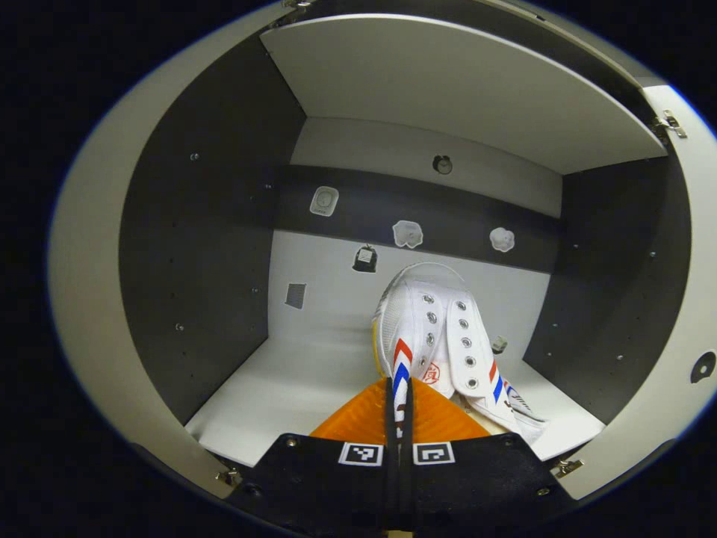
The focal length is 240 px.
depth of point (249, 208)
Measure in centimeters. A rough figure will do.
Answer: About 25 cm from the camera.
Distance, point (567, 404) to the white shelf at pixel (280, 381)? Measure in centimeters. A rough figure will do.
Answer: roughly 40 cm
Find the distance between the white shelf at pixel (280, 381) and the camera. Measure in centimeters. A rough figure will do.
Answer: The camera is 26 cm from the white shelf at pixel (280, 381).
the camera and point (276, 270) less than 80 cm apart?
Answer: yes
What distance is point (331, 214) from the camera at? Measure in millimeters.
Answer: Maybe 318 mm.
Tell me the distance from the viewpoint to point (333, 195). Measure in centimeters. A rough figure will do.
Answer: It's roughly 31 cm from the lens.
